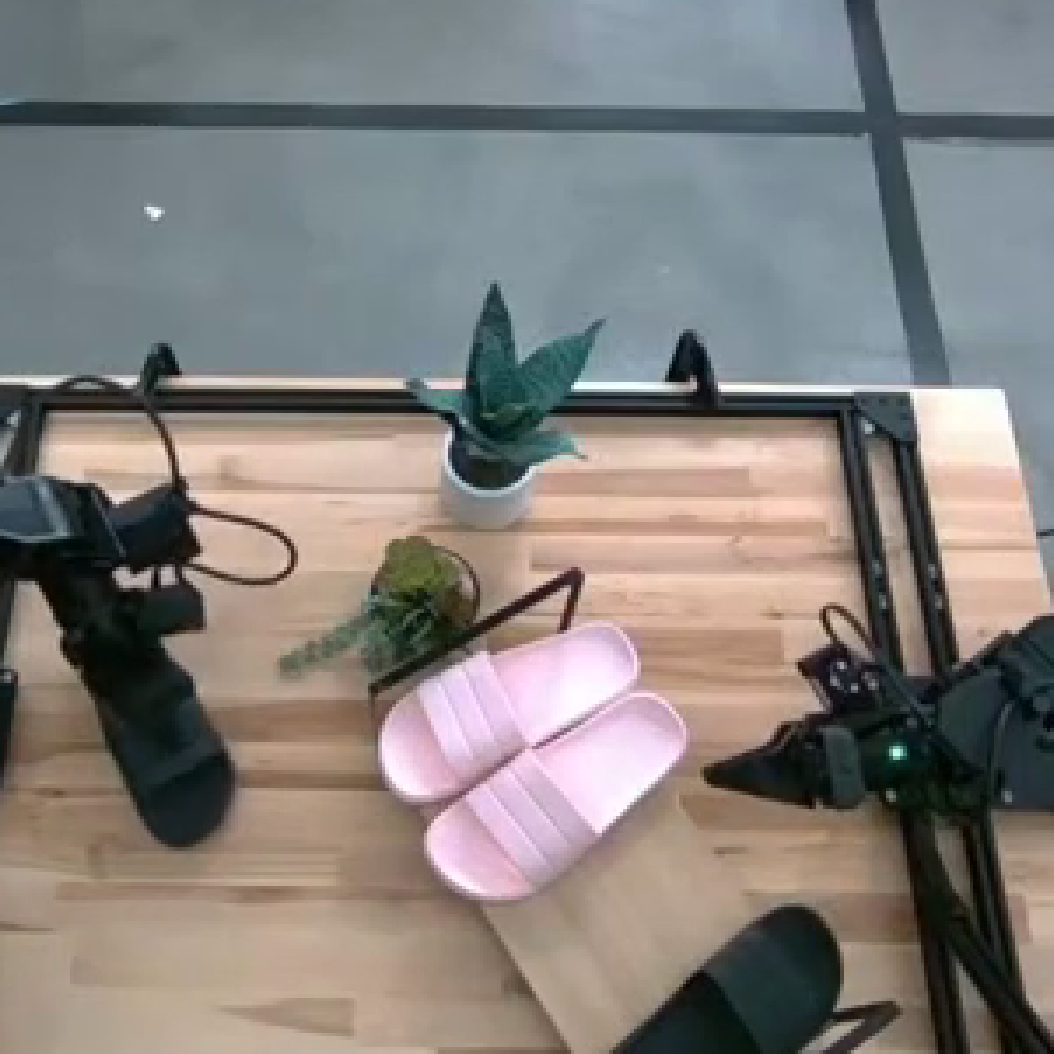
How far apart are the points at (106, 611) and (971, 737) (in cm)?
64.6
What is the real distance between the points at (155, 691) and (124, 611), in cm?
8.5
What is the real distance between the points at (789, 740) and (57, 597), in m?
0.573
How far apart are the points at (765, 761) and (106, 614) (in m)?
0.526
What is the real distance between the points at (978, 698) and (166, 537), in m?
0.610
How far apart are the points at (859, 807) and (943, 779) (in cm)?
10.7
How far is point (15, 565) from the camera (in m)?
0.821
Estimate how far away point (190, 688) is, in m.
0.895
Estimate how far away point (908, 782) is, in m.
0.801
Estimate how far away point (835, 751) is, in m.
0.746
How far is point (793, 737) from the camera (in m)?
0.800
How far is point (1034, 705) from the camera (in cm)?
72.5
